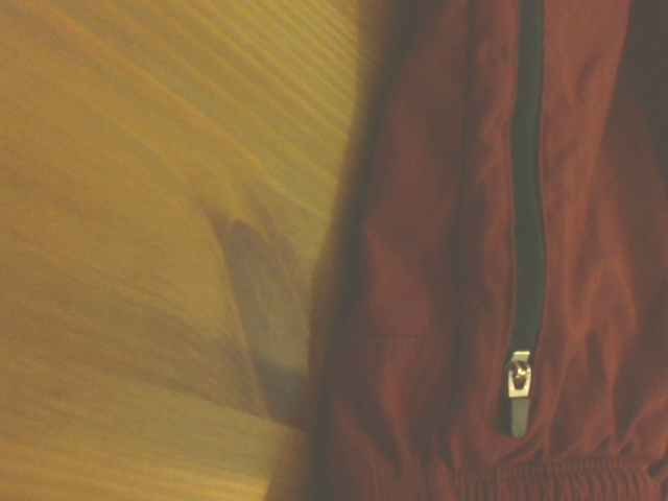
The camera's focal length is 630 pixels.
Prompt: Say the depth of the point at (26,261). Report lengths in cm. Round it. Write numbers in words.
Response: eleven centimetres

Prompt: What depth would a depth sensor at the camera report for the point at (455,351) (cm)? Round it. Write numbers in words.
Response: fifteen centimetres

Prompt: So how far is the point at (427,395) from the point at (258,165) (cm)? Round it. Write numbers in words.
Response: seven centimetres

